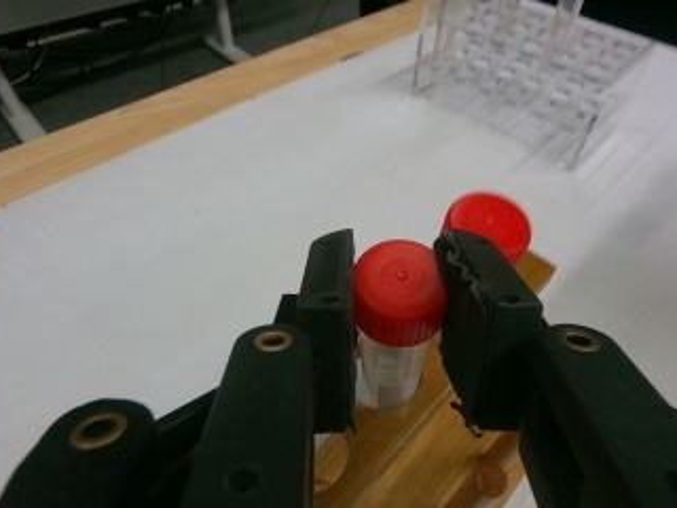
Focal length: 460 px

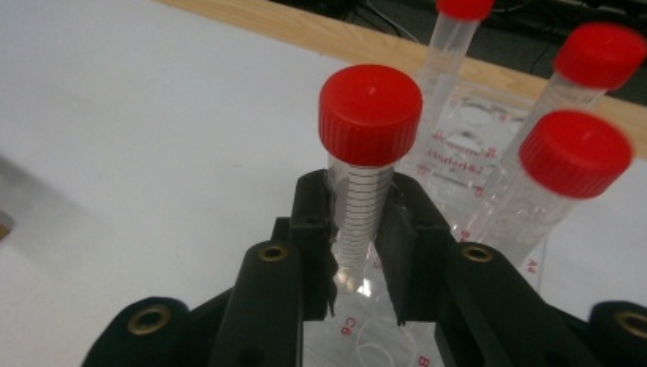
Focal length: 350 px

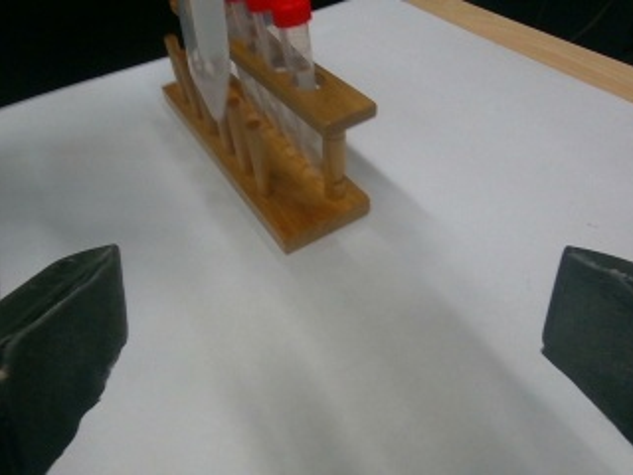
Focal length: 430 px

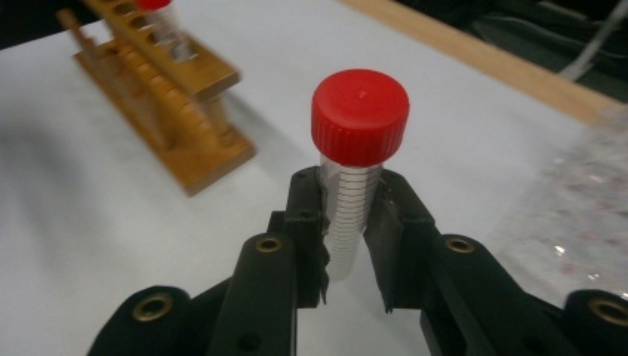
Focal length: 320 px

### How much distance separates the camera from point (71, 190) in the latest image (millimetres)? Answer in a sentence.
The z-distance from the camera to point (71, 190) in the latest image is 260 mm.

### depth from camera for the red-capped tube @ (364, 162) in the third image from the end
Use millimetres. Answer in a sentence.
The distance from the camera to the red-capped tube @ (364, 162) in the third image from the end is 59 mm.

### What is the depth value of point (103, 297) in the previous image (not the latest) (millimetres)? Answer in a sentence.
The distance between the camera and point (103, 297) in the previous image (not the latest) comes out to 70 mm.

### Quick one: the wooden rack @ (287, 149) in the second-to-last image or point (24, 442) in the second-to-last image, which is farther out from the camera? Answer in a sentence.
When point (24, 442) in the second-to-last image and the wooden rack @ (287, 149) in the second-to-last image are compared by camera distance, the farther is the wooden rack @ (287, 149) in the second-to-last image.

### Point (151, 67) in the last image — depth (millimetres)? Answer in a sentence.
Point (151, 67) in the last image is at a depth of 335 mm.

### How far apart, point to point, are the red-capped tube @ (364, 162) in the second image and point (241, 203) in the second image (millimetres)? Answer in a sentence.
The direct distance between the red-capped tube @ (364, 162) in the second image and point (241, 203) in the second image works out to 174 mm.

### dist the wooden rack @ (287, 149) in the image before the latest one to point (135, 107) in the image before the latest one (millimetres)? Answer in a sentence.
distance from the wooden rack @ (287, 149) in the image before the latest one to point (135, 107) in the image before the latest one is roughly 186 mm

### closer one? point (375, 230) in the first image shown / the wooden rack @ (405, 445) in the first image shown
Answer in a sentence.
Between point (375, 230) in the first image shown and the wooden rack @ (405, 445) in the first image shown, the one more in the foreground is the wooden rack @ (405, 445) in the first image shown.

